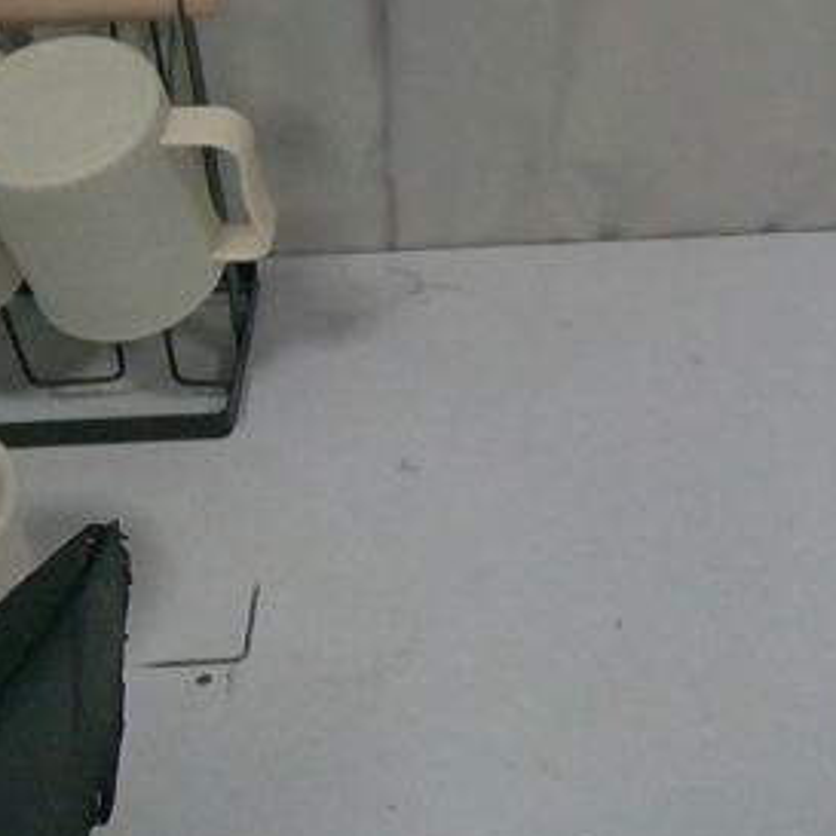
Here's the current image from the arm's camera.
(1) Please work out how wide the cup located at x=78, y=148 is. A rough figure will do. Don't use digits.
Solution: ten centimetres
